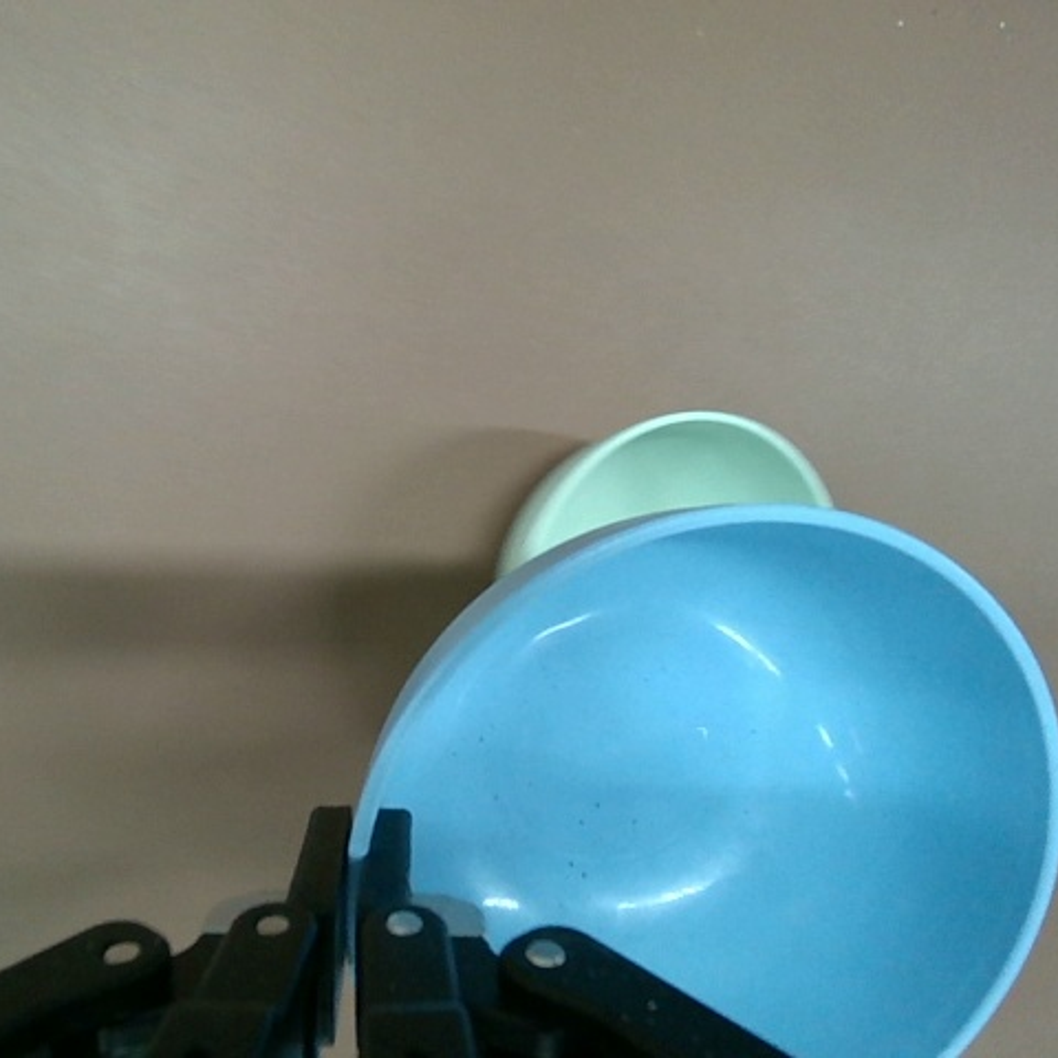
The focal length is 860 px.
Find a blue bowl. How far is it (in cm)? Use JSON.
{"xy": [746, 743], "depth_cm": 18.3}
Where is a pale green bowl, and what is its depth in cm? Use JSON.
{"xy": [677, 461], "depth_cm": 29.6}
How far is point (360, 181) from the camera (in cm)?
28.3
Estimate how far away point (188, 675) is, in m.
0.292
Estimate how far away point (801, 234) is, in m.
0.342
